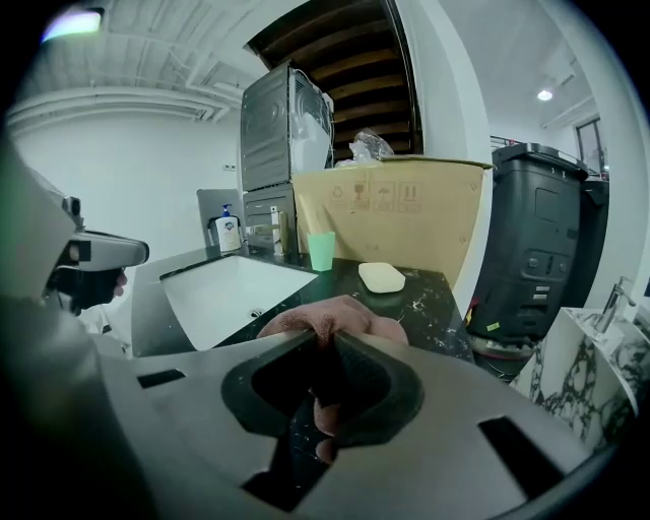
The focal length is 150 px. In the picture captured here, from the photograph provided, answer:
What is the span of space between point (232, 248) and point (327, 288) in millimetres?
533

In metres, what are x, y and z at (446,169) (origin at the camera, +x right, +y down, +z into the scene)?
(0.252, -0.175, 0.249)

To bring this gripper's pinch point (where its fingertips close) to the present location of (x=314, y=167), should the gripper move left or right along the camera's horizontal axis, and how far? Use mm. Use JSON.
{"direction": "left", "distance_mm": 59}

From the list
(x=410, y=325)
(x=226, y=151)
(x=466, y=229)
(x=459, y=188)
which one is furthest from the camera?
(x=226, y=151)

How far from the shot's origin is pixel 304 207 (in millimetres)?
381

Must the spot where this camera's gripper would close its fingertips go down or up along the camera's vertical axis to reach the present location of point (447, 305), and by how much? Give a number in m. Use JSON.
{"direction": "down", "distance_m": 0.036}

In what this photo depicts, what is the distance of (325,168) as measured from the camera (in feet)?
3.21

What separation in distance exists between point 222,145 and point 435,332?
3125 mm

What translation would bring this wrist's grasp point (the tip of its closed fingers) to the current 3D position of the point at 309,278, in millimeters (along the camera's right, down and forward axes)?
(-31, 9, 262)

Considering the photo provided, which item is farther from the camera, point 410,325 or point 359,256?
point 359,256

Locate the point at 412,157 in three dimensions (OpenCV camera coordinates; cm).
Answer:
(18.5, -20.2, 27.0)

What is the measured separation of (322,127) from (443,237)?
1.06m

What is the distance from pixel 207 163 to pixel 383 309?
283.1 centimetres

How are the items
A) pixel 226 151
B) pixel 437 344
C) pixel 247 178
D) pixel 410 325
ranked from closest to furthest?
pixel 437 344
pixel 410 325
pixel 247 178
pixel 226 151

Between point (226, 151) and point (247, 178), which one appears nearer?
point (247, 178)

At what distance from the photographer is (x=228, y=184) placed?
7.103ft

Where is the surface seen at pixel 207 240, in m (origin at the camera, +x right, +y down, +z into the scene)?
(-1.619, -0.180, 1.828)

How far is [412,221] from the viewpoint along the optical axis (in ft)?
1.09

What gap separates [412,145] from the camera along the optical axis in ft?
5.02

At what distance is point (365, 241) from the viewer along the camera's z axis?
0.41 meters

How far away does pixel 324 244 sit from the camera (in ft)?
1.21

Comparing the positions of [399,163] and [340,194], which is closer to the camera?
[399,163]

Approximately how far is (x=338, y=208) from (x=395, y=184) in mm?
160

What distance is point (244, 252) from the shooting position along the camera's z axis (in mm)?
599

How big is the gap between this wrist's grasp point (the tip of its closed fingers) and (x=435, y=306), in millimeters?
225

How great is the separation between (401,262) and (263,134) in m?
1.04

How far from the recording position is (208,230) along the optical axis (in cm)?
183.1
